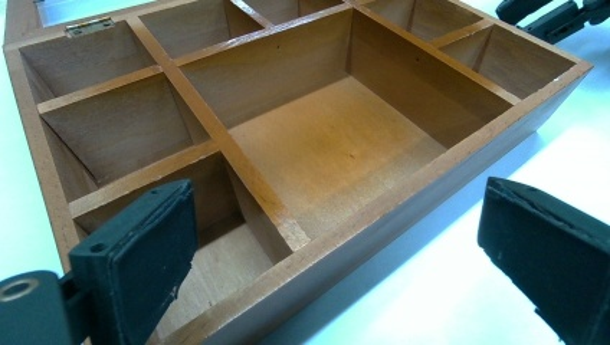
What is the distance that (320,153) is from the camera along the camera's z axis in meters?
0.191

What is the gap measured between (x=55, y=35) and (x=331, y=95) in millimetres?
170

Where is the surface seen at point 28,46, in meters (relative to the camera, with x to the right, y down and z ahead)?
(-0.150, -0.068, 0.169)

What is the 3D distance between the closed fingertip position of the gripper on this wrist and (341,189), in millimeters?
63

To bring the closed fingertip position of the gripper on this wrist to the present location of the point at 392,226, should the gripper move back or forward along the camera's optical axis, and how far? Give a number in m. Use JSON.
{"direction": "forward", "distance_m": 0.018}

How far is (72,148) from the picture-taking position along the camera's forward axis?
154mm

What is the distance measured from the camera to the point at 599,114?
22.3cm

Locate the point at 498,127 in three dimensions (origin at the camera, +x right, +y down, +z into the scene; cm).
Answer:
(8.8, -2.0, 14.0)

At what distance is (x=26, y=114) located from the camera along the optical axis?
0.135 m

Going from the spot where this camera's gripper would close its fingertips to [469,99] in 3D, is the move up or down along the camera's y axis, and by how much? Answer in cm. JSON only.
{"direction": "up", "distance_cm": 4.6}

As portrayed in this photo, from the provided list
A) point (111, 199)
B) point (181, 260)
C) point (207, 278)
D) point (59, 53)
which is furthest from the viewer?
point (59, 53)

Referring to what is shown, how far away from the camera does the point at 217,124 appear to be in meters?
0.135

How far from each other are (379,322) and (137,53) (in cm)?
21.0

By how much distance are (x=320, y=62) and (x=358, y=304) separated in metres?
0.156

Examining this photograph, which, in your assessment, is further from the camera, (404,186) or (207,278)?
(207,278)

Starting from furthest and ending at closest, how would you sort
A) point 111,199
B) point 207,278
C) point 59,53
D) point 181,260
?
point 59,53, point 207,278, point 111,199, point 181,260

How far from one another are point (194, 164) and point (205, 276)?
5.5cm

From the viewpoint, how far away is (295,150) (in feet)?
0.628

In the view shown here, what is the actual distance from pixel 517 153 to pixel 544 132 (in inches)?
1.29

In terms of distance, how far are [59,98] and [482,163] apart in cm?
20.8

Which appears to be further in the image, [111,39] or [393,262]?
[111,39]

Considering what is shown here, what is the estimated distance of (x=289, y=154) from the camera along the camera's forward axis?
189mm

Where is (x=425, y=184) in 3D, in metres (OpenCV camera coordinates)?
(0.047, 0.005, 0.119)

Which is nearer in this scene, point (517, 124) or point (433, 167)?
point (433, 167)

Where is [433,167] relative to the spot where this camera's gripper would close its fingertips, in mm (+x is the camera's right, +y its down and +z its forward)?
(41, -8, 12)

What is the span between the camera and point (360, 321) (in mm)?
135

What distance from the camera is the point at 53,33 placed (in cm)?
17.7
